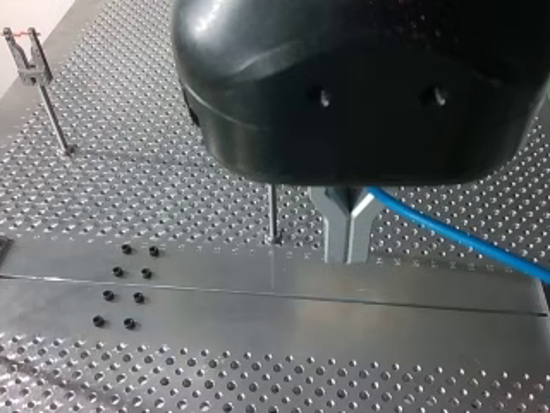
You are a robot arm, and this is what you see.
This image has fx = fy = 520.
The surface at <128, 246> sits 0.587 meters from the camera.
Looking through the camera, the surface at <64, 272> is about 0.564 meters away.
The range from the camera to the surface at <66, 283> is 0.554 meters.
